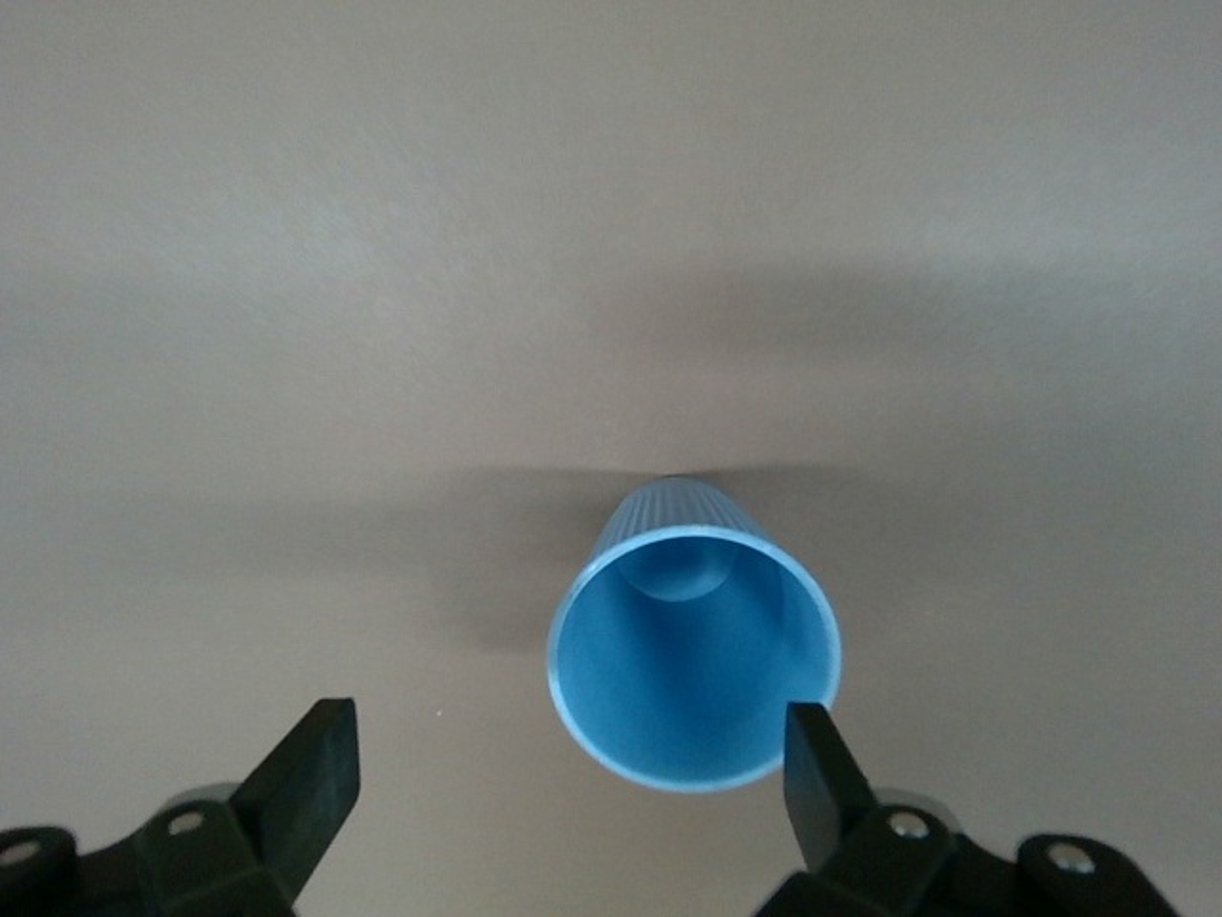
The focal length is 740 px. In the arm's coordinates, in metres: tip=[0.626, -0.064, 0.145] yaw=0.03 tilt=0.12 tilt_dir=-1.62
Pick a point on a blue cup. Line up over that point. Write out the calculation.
Blue cup: pixel (690, 629)
Going straight down, the gripper lands at: (584, 632)
Error right in the picture ≈ 0.037 m
Error up in the picture ≈ -0.028 m
Picture right, in the arm's axes = (cos(yaw), sin(yaw)) = (cos(0.03), sin(0.03)) = (1.000, 0.030)
Picture up, in the arm's axes = (-sin(yaw), cos(yaw)) = (-0.030, 1.000)
Move = error right · picture right + error up · picture up = 0.037 · (1.000, 0.030) + (-0.028) · (-0.030, 1.000) = (0.038, -0.027) m
Target = tip + move = (0.626, -0.064) + (0.038, -0.027) = (0.664, -0.091) m
Distance to move = √(0.038² + (-0.027)²) = 0.047 m
Lined up already (within 0.02 m)? 0.047 ≥ 0.02, so no
